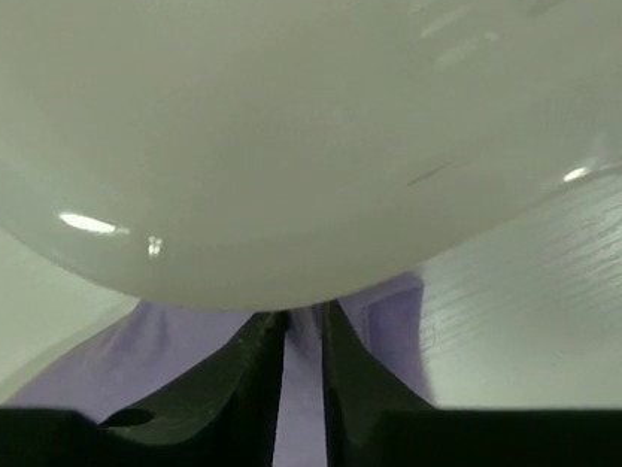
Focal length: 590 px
> Of the surface at (610, 206) and the surface at (352, 358), which has the smaller depth?
Of the surface at (352, 358) and the surface at (610, 206), the one nearer the lens is the surface at (352, 358).
> So how far away from us is the surface at (255, 94) in this picture?
Looking through the camera, the surface at (255, 94) is about 6.0 inches away.
> The surface at (170, 418) further away than the surface at (524, 378)? (Y/N)
N
